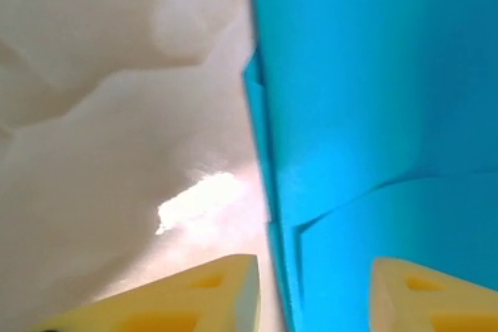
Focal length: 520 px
### Does the thin turquoise-blue paper sheet at (x=365, y=94) appear on the left or right relative to the tool tip?
right

### In its own camera frame, must the tool tip rise or drop to point straight at the thin turquoise-blue paper sheet at (x=365, y=94)?
up

### what's the forward distance to the thin turquoise-blue paper sheet at (x=365, y=94) from the fingertips along the gripper's pointing direction
Answer in cm.
4.4 cm

